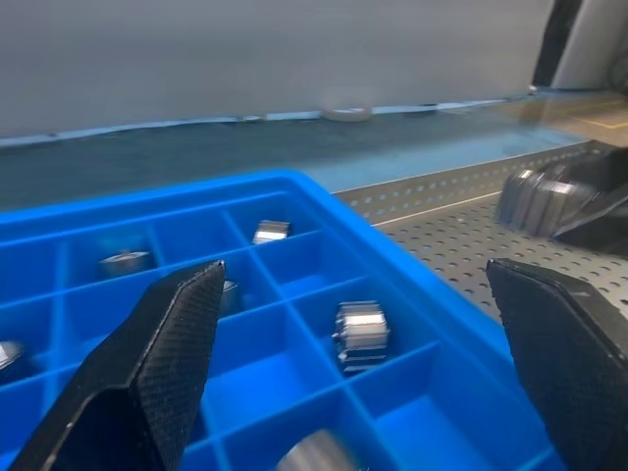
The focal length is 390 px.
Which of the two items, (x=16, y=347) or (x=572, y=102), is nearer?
(x=16, y=347)

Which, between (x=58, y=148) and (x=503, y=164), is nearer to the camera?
(x=503, y=164)

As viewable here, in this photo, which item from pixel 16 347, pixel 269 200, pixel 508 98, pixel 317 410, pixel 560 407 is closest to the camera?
pixel 560 407

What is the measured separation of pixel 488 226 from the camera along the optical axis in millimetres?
354

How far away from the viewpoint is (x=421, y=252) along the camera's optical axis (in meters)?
0.313

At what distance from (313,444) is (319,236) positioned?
141mm

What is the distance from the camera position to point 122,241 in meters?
0.248

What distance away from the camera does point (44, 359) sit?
18.8cm

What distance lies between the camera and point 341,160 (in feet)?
1.599

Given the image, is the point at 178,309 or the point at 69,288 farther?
the point at 69,288

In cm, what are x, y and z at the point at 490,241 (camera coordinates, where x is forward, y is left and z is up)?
(32.9, -15.0, -0.4)

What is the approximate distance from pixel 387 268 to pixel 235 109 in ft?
1.531

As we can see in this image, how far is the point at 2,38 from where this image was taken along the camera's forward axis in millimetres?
424

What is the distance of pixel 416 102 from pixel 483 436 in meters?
0.657

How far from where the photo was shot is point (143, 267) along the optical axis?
0.785 feet

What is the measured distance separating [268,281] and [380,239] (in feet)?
0.220

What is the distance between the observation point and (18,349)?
179 millimetres

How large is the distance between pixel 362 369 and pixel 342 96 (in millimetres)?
546

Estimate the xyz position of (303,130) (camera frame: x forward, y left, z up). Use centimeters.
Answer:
(59.1, 1.7, 16.4)

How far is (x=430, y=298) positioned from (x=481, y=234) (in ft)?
0.617

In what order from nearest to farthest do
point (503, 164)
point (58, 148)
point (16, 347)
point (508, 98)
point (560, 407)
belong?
point (560, 407) → point (16, 347) → point (503, 164) → point (58, 148) → point (508, 98)

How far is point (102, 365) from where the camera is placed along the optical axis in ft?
0.201

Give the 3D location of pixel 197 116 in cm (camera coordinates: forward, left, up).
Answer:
(57.2, 17.4, 18.0)
